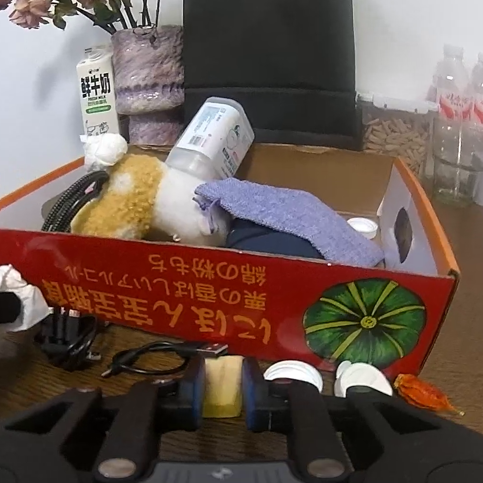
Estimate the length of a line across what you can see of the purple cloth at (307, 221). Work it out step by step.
Real size ≈ 15.2 cm
Edge pixels: (208, 182), (383, 252)
Size in pixels = √((383 - 208)² + (252 - 182)²) = 188 px
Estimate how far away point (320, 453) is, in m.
0.061
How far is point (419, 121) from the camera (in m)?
0.393
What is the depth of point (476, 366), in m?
0.175
